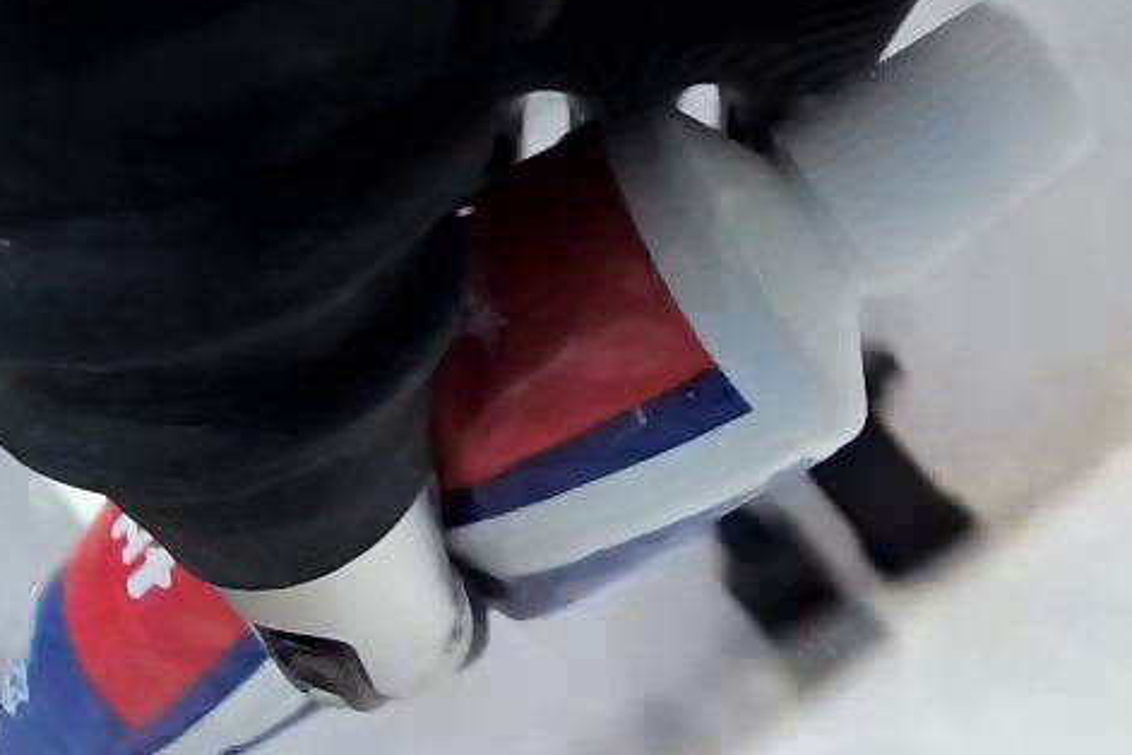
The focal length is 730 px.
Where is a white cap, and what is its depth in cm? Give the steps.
Location: (928, 145)
Opposite edges: (883, 63), (990, 218)
Span in pixels = sqrt((990 - 883)^2 + (218 - 63)^2) = 188 px
True span ≈ 2.0 cm
Distance from the camera = focal length * true span / span in pixels = 730 * 2.0 / 188 = 7.8 cm
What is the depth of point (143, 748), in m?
0.101
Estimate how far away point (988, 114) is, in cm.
7.6
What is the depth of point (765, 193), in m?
0.075
